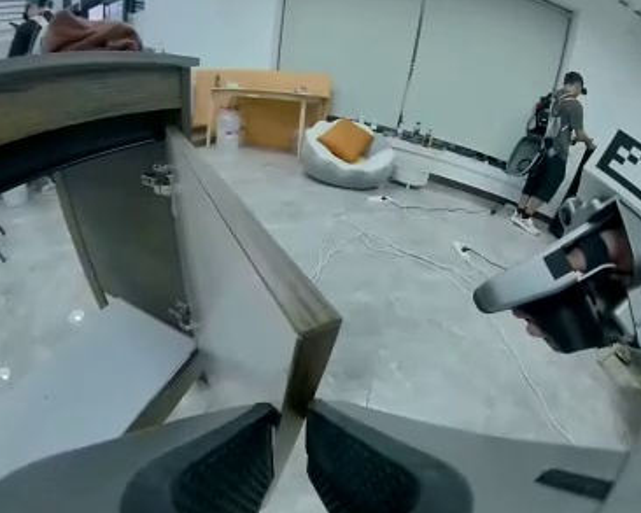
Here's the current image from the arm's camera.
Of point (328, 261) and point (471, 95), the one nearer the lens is point (328, 261).
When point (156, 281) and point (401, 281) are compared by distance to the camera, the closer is point (156, 281).
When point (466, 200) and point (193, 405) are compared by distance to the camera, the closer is point (193, 405).
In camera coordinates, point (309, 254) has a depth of 135 cm.
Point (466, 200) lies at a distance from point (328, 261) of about 222 cm.
